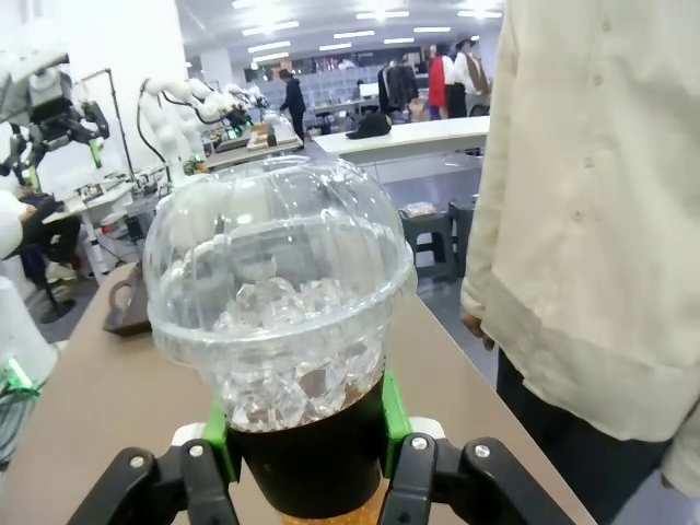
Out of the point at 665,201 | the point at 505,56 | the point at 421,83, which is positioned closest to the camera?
the point at 665,201

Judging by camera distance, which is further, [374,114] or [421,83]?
[421,83]

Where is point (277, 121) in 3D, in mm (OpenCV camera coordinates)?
(-473, -972, 2413)

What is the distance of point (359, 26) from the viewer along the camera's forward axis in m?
5.23

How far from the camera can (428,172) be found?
4.67 meters

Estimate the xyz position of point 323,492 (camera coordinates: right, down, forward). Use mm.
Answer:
(-9, 69, 111)

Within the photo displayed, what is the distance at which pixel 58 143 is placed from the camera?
0.42 meters

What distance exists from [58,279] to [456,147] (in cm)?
330.3

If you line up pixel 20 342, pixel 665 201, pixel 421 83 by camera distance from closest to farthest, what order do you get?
pixel 665 201 → pixel 20 342 → pixel 421 83

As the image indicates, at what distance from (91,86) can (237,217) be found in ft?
9.48

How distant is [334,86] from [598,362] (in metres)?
6.17

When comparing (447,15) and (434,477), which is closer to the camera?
(434,477)

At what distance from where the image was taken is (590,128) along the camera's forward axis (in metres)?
0.31

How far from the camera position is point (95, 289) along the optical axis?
9.748ft

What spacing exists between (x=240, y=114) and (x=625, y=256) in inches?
97.88

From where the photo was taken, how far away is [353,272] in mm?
91

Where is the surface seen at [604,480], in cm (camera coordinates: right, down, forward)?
(34.3, 28.2, 40.3)

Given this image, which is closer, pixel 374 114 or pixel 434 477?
pixel 434 477

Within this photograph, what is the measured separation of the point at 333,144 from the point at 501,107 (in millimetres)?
1589

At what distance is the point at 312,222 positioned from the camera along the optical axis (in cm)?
9.0

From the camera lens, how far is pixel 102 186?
211.1 cm

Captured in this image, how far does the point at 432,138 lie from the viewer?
73.07 inches

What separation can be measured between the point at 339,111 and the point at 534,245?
5.93 metres
